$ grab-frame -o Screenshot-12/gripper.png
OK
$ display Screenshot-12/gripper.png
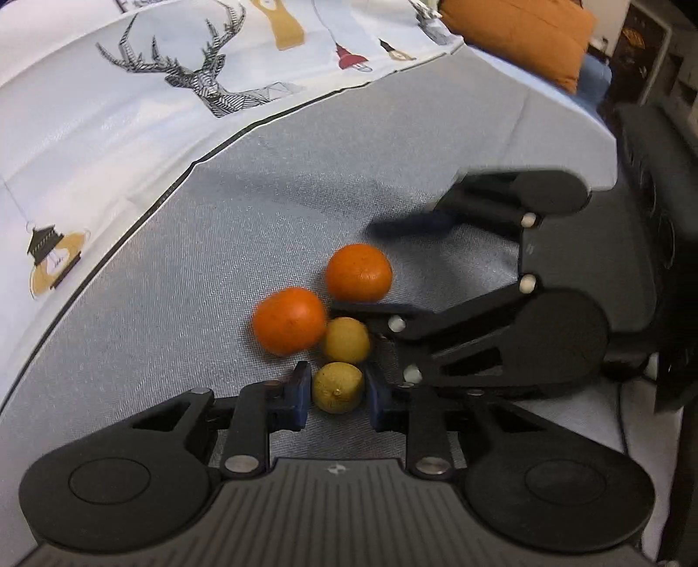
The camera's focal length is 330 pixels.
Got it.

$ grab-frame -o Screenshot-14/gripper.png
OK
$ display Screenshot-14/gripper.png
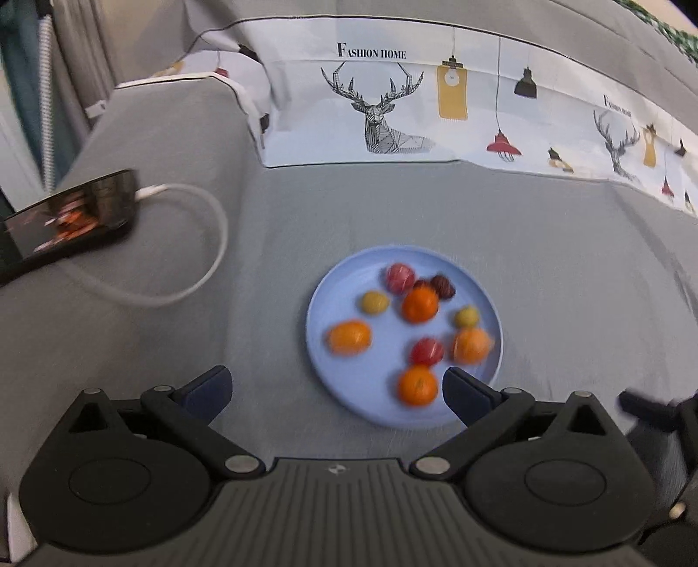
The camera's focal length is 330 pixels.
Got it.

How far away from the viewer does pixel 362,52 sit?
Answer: approx. 471 millimetres
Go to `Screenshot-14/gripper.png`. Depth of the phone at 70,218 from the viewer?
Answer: approx. 183 millimetres
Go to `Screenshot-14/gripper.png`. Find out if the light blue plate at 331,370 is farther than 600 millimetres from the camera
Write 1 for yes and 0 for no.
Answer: 0
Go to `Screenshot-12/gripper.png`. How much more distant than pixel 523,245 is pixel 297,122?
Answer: approx. 140 millimetres
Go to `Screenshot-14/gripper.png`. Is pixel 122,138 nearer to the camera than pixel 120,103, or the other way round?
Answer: pixel 122,138
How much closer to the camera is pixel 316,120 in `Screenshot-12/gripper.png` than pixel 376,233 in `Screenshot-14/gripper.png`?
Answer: 132 millimetres
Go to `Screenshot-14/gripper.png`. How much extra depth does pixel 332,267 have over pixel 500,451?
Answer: approx. 316 millimetres
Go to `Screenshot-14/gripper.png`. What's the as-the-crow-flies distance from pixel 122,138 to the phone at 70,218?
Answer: approx. 133 millimetres
